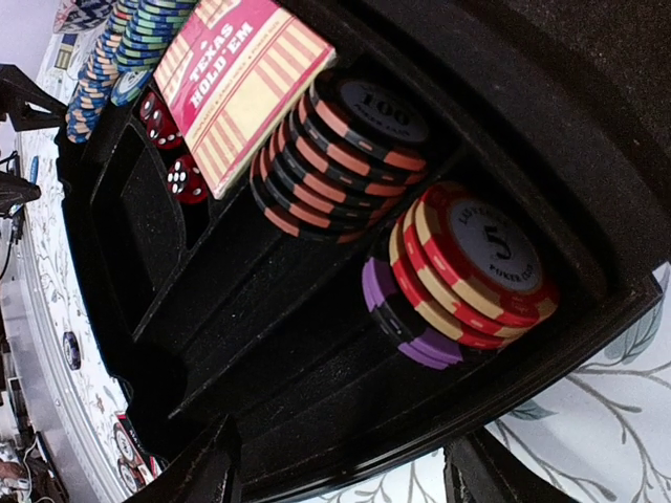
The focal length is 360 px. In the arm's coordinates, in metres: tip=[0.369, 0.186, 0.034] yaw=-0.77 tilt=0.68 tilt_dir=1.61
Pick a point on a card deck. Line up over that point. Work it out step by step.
Card deck: at (236, 85)
Going straight down, the gripper lands at: (364, 413)
Gap right in the picture ≈ -0.040 m
Gap up in the picture ≈ 0.112 m
Picture right, in the arm's axes = (cos(yaw), sin(yaw)) = (cos(-0.77), sin(-0.77)) = (0.718, -0.696)
Picture up, in the arm's axes = (-sin(yaw), cos(yaw)) = (0.696, 0.718)
Move = gap right × picture right + gap up × picture up = -0.040 × (0.718, -0.696) + 0.112 × (0.696, 0.718) = (0.049, 0.108) m
Goal = tip + move = (0.369, 0.186) + (0.049, 0.108) = (0.418, 0.294) m
Length of the move = √(0.049² + 0.108²) = 0.119 m
Already lined up (within 0.02 m)? 0.119 ≥ 0.02, so no
